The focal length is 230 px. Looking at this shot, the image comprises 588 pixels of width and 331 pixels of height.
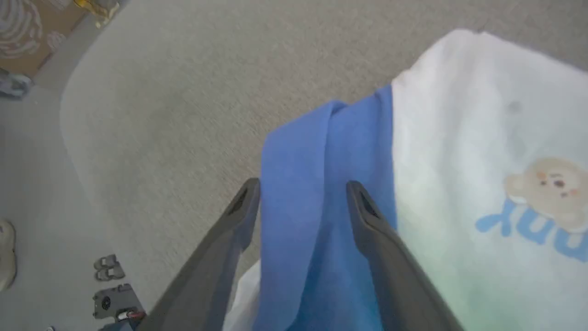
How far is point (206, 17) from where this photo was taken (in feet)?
0.627

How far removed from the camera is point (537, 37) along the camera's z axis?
11.5 cm

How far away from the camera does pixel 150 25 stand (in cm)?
21.0

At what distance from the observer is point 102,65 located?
218 mm

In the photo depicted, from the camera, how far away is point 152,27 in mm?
209

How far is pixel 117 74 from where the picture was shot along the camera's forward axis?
0.208m

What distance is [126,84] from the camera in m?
0.201
